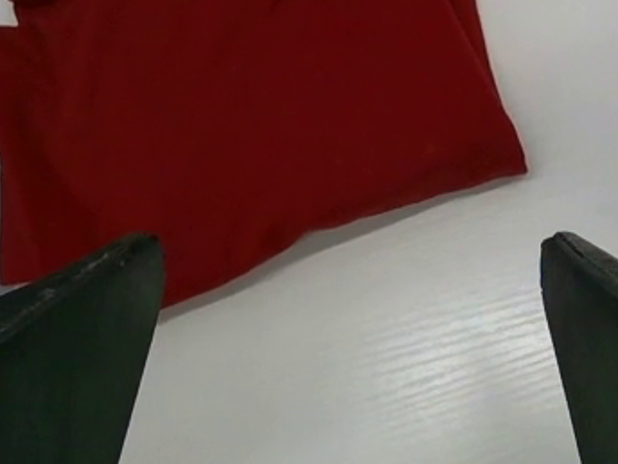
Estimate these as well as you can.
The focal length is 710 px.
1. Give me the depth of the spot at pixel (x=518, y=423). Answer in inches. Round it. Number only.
12
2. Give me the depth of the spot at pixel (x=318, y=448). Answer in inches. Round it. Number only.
13
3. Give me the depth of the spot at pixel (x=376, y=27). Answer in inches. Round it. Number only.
13
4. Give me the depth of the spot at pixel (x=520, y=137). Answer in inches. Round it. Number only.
13
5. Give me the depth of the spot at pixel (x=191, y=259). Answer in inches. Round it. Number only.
14
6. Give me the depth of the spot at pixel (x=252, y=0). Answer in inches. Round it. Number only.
14
